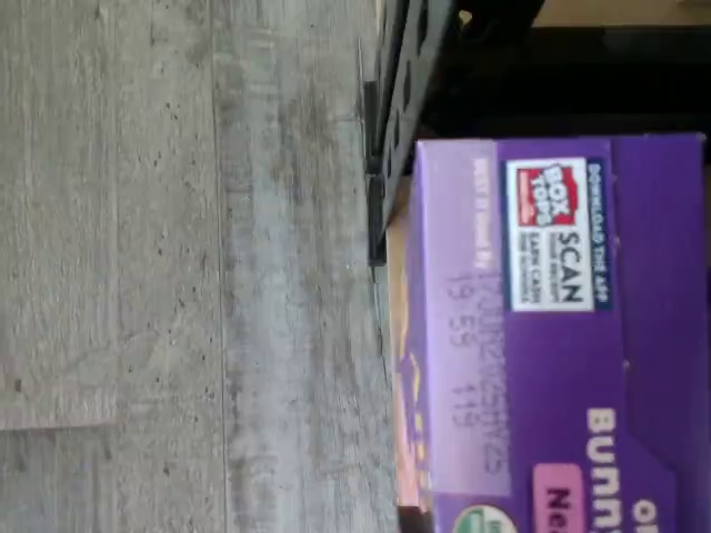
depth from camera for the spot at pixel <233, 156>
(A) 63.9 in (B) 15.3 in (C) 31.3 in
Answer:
(B) 15.3 in
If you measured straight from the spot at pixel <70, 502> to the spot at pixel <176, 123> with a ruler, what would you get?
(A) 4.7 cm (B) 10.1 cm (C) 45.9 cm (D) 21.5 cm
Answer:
(D) 21.5 cm
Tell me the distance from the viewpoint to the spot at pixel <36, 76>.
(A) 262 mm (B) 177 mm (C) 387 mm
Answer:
(C) 387 mm
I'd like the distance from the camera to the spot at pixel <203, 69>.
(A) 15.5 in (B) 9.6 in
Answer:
(A) 15.5 in
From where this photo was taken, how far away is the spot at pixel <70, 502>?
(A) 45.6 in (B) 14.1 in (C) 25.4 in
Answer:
(B) 14.1 in
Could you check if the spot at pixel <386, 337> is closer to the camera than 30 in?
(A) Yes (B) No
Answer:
(A) Yes
